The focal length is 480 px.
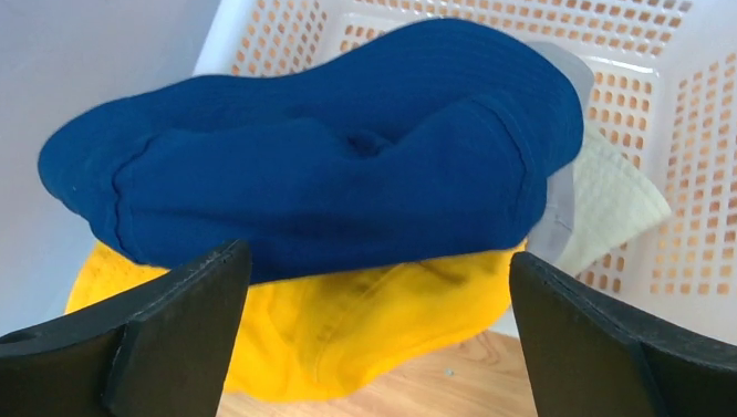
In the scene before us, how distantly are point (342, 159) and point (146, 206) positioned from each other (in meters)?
0.083

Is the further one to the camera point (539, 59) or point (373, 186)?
point (539, 59)

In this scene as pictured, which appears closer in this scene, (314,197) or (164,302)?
(164,302)

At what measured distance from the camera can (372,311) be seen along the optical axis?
0.692 feet

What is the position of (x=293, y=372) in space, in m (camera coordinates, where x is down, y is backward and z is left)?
(0.075, -0.223, 0.034)

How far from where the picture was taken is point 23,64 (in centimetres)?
29.9

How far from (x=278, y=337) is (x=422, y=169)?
102 millimetres

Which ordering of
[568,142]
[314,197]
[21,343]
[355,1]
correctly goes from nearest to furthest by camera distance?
[21,343] → [314,197] → [568,142] → [355,1]

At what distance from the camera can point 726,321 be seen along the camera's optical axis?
9.79 inches

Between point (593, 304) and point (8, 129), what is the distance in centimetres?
35.4

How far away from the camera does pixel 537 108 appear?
0.233 metres

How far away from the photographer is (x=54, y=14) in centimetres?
30.4

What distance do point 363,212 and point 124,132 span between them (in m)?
0.134

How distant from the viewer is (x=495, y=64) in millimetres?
254

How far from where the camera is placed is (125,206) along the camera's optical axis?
0.199 metres

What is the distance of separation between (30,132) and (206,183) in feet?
0.686

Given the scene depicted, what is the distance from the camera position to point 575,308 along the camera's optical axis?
3.83 inches

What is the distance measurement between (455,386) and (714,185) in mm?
214

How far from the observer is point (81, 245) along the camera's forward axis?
1.272 feet

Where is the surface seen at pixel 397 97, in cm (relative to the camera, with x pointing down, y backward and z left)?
(-6.0, -25.8, -1.6)

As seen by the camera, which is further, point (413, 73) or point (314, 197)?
point (413, 73)

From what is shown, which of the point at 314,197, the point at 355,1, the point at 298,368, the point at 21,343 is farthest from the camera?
the point at 355,1

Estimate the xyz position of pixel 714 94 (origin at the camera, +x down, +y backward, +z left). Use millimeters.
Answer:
(-75, -305, -229)
